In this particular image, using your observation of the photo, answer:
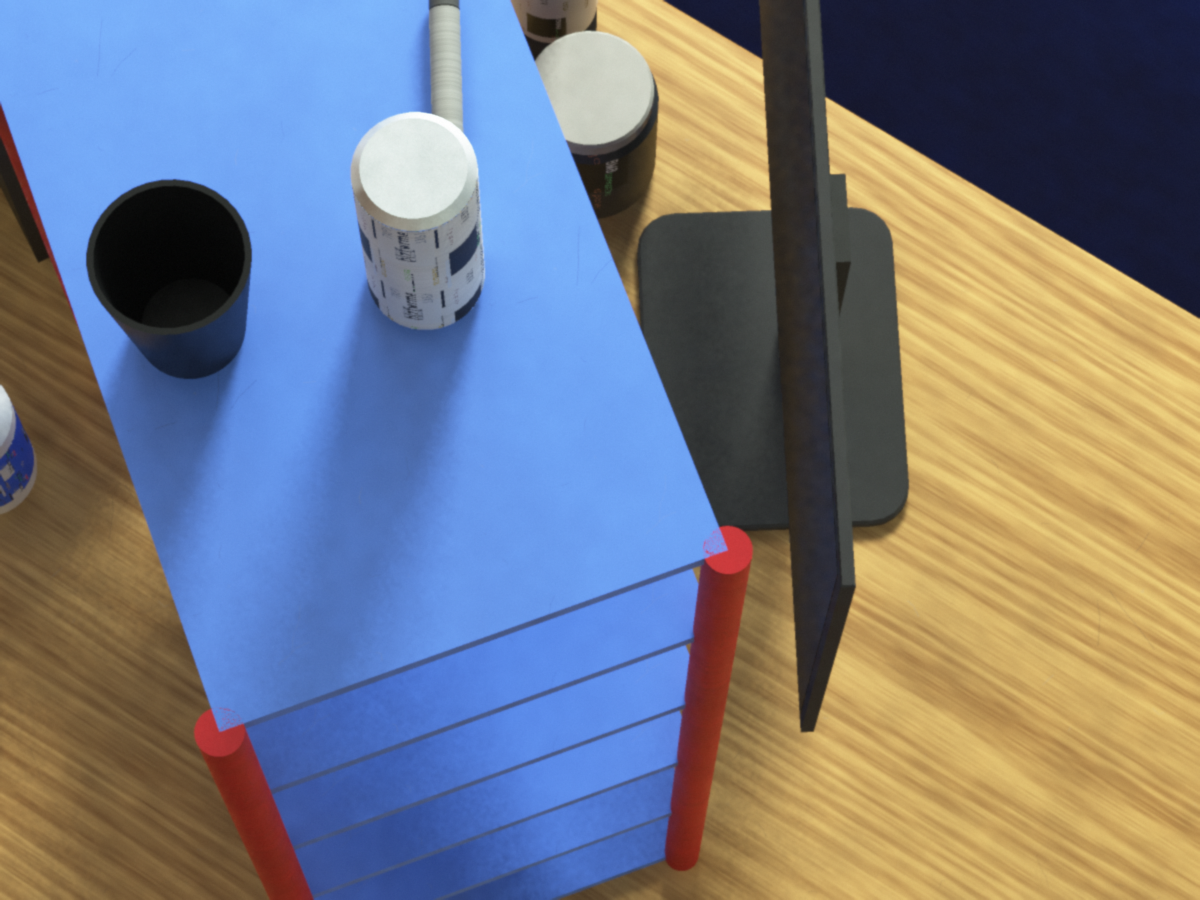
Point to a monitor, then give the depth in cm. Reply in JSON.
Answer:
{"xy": [737, 350], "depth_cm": 235.2}

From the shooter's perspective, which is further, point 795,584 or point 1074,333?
point 1074,333

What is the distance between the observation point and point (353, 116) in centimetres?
163.7

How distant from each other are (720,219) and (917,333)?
0.496 ft

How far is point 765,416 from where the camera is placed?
233.9 centimetres

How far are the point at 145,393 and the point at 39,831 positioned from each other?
735mm

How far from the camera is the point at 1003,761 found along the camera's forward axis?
2283mm

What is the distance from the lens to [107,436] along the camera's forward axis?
234.3 cm

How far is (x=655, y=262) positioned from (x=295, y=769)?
0.755m

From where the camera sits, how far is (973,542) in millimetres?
2325

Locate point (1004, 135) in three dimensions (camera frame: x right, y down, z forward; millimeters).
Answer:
(339, -264, 2998)

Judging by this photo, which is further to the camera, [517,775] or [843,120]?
[843,120]

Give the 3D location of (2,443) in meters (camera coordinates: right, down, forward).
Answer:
(-0.372, -0.004, 2.225)

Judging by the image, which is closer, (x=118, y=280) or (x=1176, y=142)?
(x=118, y=280)

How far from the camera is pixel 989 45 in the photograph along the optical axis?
2.864 meters

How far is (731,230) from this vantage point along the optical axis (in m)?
2.377

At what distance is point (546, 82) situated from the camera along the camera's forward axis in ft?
7.493

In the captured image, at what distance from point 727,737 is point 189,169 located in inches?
30.52

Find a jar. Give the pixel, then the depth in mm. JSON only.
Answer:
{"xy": [604, 114], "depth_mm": 2278}
